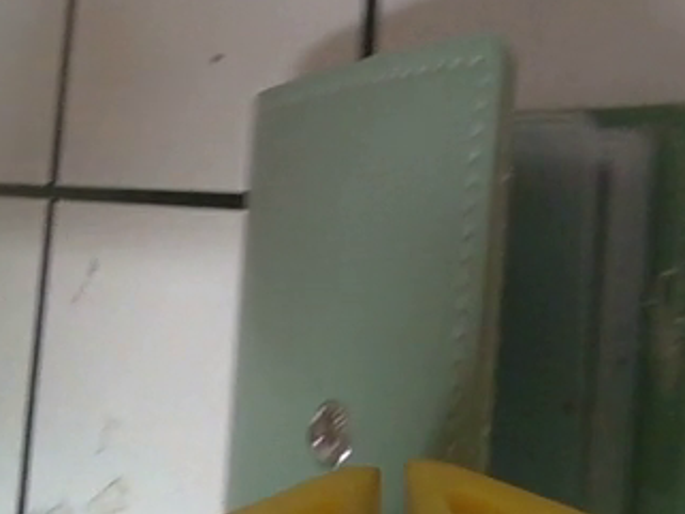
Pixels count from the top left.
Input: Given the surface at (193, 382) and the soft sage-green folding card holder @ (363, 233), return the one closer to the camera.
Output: The soft sage-green folding card holder @ (363, 233), by the look of it.
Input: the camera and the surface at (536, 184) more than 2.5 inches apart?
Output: yep
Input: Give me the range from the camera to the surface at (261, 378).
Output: Its depth is about 5.2 inches.
